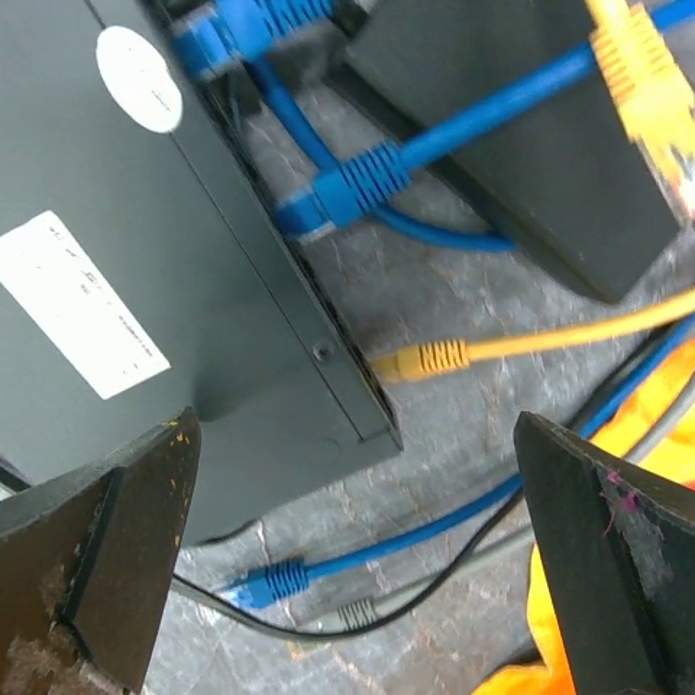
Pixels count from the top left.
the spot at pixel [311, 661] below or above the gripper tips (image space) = below
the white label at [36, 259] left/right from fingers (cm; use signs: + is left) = 7.5
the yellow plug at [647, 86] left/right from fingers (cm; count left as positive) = -5.9
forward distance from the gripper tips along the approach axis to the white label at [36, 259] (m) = 0.021
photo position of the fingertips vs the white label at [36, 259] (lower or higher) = lower
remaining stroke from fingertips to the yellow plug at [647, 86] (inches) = 1.3
